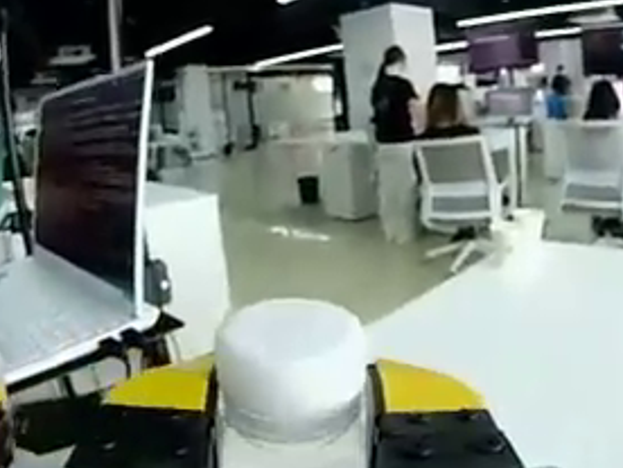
* **the spot at pixel (384, 385) z-depth (metres):** 0.103
* **the spot at pixel (457, 152) depth (from camera) (metres):** 2.581
* **lens-to-spot at pixel (445, 276) distance (metres):** 2.885
* **the spot at pixel (357, 234) or the spot at pixel (608, 276) in front:** spot at pixel (608, 276)
* **camera-to-spot at pixel (484, 453) distance (metres):** 0.076
* **the spot at pixel (37, 163) camera depth (metres):** 0.628
* **real distance the spot at pixel (608, 276) to the spot at pixel (37, 163) (metres):** 0.979
